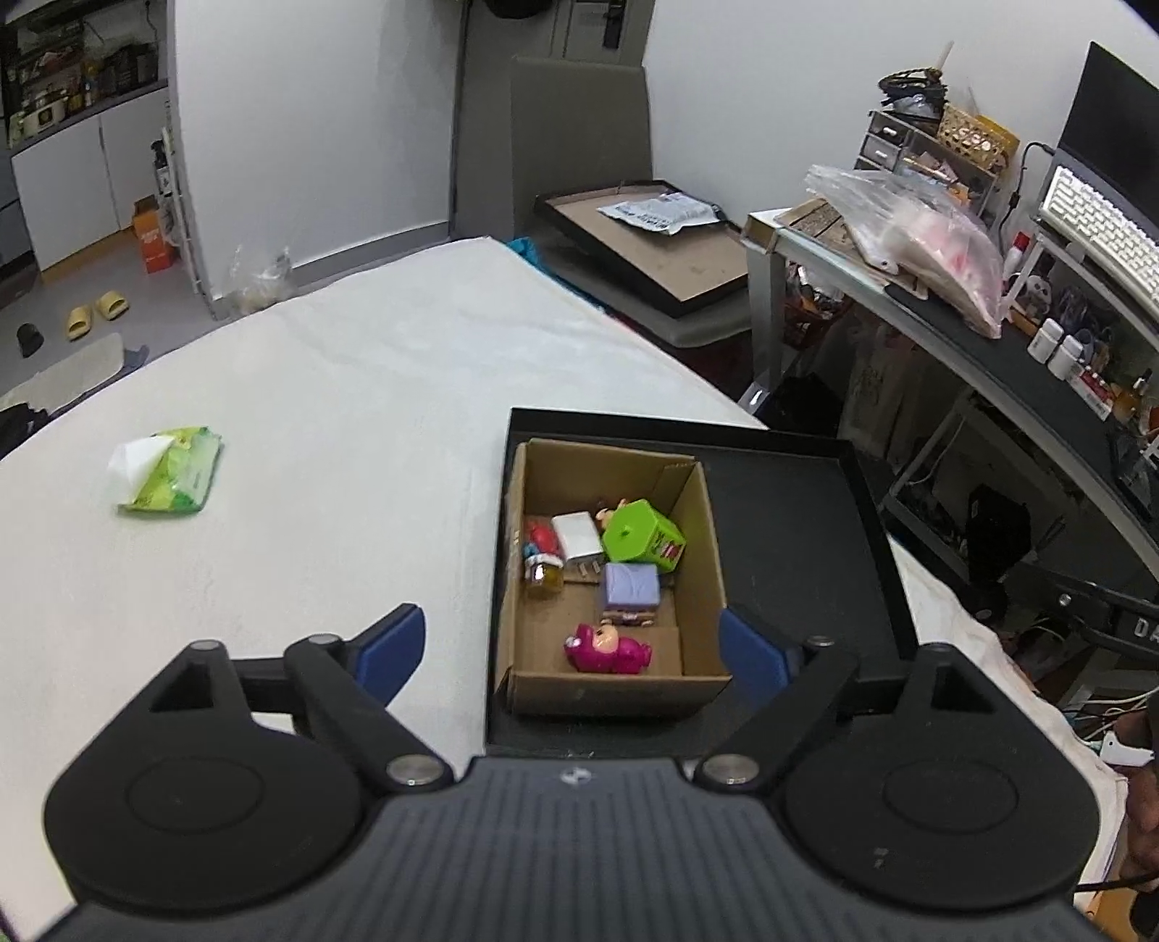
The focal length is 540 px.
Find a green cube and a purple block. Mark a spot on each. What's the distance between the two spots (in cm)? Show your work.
Green cube: at (642, 540), depth ≈ 42.2 cm
Purple block: at (632, 585), depth ≈ 42.0 cm
Gap across the image ≈ 3.6 cm
Depth gap = 42.2 - 42.0 = 0.2 cm
Straight-line distance = √(gap across the image² + depth gap²) = √(3.6² + 0.2²) = 3.6 cm
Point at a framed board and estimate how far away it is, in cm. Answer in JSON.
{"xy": [653, 247], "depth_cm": 91.7}
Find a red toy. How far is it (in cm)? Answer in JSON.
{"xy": [540, 535], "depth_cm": 45.0}
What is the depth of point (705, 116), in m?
0.928
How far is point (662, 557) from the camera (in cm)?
43.6
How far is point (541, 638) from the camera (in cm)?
42.4
